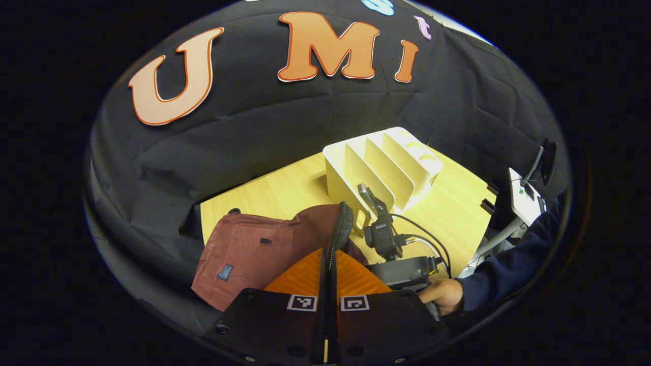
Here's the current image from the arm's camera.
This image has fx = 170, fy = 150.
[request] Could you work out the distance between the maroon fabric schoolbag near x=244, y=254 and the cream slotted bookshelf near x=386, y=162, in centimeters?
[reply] Around 48.8 centimeters.
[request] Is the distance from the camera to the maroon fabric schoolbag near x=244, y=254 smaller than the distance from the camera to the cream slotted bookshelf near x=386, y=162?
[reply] Yep.
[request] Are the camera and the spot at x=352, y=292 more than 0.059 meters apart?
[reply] Yep.
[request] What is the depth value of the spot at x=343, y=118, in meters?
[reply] Around 0.613 meters.
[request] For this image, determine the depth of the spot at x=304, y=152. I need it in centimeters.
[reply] Around 66.3 centimeters.
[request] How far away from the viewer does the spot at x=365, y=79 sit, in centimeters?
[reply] Around 47.9 centimeters.
